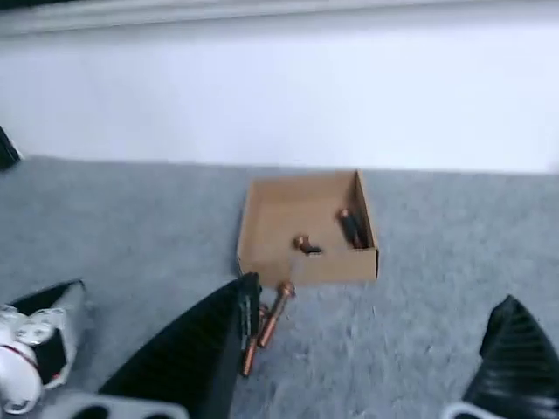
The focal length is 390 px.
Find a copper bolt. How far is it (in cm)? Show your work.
Pixel: (286, 290)
Endpoints: (265, 346), (289, 282)
Size in pixels = √((289 − 265)² + (346 − 282)²) = 68 px
Actual size ≈ 7.2 cm
Depth = focal length × actual size ÷ size in pixels = 390 × 7.2 ÷ 68 = 41.3 cm
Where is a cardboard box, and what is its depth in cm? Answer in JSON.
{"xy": [284, 207], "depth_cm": 50.9}
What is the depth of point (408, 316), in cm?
37.6
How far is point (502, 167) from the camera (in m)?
0.540
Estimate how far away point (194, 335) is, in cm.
9.6
